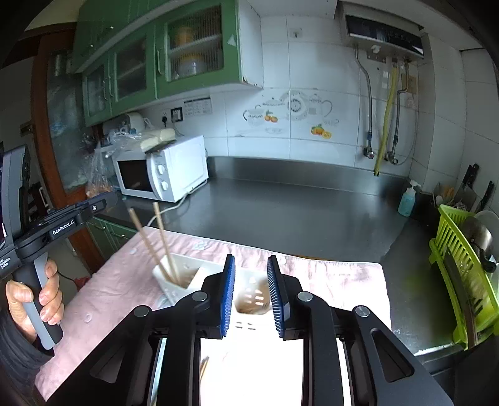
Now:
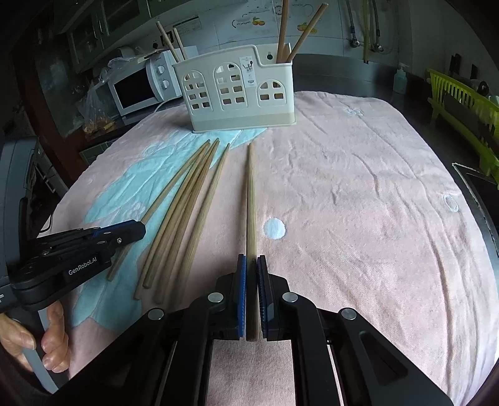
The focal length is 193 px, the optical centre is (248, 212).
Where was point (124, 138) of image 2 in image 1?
[118, 264]
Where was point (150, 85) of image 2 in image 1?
[150, 181]
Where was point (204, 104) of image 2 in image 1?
hidden
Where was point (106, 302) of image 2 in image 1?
out of view
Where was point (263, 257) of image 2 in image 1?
out of view
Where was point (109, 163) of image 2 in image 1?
[105, 304]
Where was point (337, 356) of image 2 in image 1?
on the gripper
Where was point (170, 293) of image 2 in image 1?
out of view
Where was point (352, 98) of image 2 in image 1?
[341, 270]
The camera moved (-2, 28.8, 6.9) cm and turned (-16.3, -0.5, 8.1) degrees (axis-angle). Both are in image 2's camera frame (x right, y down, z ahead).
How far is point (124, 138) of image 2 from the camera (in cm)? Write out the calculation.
Same point in image 1: (118, 264)
Lens distortion: too large to triangulate
Depth by eye: about 44.3 cm
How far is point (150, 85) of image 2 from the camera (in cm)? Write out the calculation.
Same point in image 1: (150, 181)
Lens distortion: too large to triangulate
Depth by eye: about 64.3 cm
